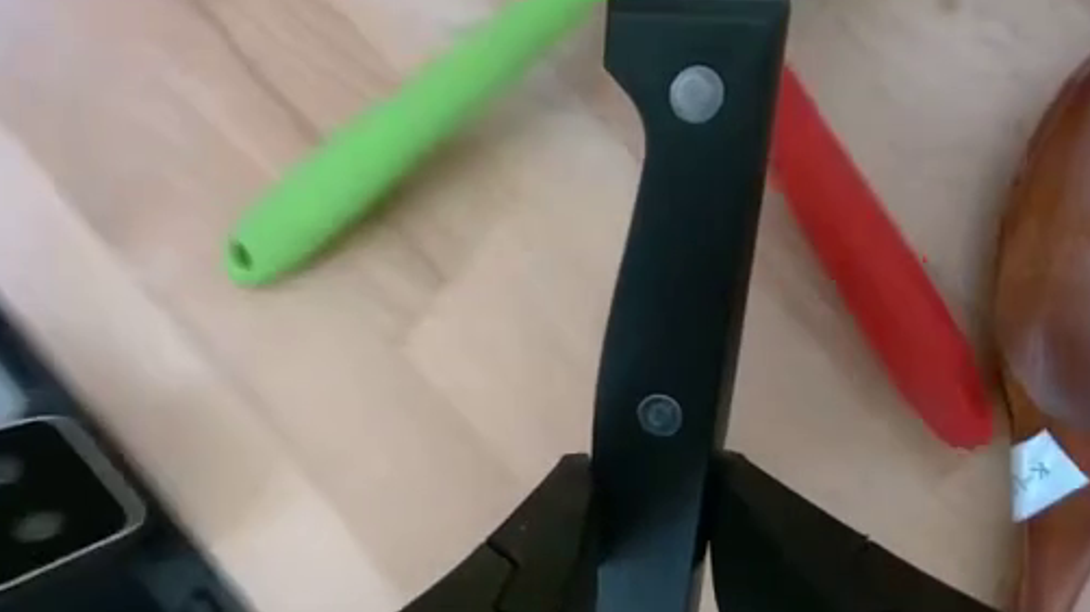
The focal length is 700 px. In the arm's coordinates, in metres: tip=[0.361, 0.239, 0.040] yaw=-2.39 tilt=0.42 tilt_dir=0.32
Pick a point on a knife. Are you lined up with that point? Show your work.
Knife: pixel (667, 337)
Spot straight below the gripper: (645, 479)
Error right in the picture: about 0.007 m
Error up in the picture: about 0.025 m
Picture right, in the arm's axes = (cos(yaw), sin(yaw)) = (cos(-2.39), sin(-2.39)) = (-0.731, -0.683)
Picture up, in the arm's axes = (-sin(yaw), cos(yaw)) = (0.683, -0.731)
Move = error right * picture right + error up * picture up = 0.007 * (-0.731, -0.683) + 0.025 * (0.683, -0.731) = (0.012, -0.023) m
New position = tip + move = (0.361, 0.239) + (0.012, -0.023) = (0.373, 0.216) m
Distance to move = sqrt(0.012^2 + (-0.023)^2) = 0.026 m
Lined up (within 0.02 m)? 0.026 >= 0.02, so no
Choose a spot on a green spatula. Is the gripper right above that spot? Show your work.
Green spatula: pixel (413, 120)
Spot straight below the gripper: (645, 479)
Error right in the picture: about -0.061 m
Error up in the picture: about 0.061 m
Picture right, in the arm's axes = (cos(yaw), sin(yaw)) = (cos(-2.39), sin(-2.39)) = (-0.731, -0.683)
Picture up, in the arm's axes = (-sin(yaw), cos(yaw)) = (0.683, -0.731)
Move = error right * picture right + error up * picture up = -0.061 * (-0.731, -0.683) + 0.061 * (0.683, -0.731) = (0.086, -0.003) m
New position = tip + move = (0.361, 0.239) + (0.086, -0.003) = (0.447, 0.236) m
Distance to move = sqrt(0.086^2 + (-0.003)^2) = 0.086 m
Lined up (within 0.02 m)? 0.086 >= 0.02, so no
